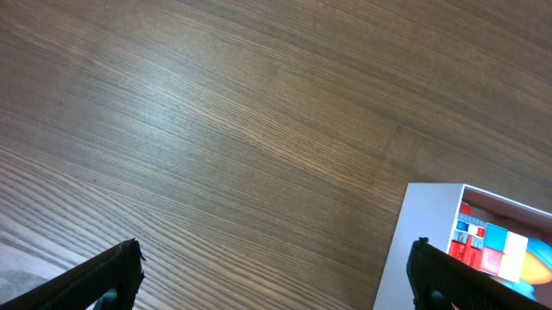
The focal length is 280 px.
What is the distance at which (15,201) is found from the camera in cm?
30.1

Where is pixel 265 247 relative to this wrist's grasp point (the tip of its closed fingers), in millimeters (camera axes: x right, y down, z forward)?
(-12, 71, 224)

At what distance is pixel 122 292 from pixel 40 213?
0.30 meters

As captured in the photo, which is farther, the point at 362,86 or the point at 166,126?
the point at 362,86

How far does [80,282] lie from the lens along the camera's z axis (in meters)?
0.07

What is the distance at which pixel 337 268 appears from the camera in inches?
12.76

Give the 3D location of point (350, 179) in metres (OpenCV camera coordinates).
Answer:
(0.089, 0.028, 0.336)

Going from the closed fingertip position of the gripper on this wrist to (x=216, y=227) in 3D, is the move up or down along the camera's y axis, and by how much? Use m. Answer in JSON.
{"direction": "down", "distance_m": 0.048}

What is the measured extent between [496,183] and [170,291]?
1.362 feet

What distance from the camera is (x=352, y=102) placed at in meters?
0.35

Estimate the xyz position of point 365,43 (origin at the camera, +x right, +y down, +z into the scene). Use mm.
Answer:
(114, -144, 357)

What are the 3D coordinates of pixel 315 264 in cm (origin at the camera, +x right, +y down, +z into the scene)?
(4.5, 12.6, 32.2)

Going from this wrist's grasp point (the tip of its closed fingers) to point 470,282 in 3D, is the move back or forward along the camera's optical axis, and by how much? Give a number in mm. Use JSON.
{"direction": "back", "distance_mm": 29}

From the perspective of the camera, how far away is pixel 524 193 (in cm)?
35.5

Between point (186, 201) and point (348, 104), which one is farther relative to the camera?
point (348, 104)

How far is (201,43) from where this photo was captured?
0.34 metres

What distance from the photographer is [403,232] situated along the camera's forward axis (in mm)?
318

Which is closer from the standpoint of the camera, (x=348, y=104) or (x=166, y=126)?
(x=166, y=126)

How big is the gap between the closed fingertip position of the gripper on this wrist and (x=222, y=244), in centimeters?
23.8

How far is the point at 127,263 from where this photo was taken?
0.09m

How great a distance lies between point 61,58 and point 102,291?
35.3 cm

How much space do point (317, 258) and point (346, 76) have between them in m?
0.22

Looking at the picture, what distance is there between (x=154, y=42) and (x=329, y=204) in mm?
285

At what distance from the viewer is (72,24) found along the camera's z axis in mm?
327

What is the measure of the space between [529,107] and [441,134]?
0.437 ft
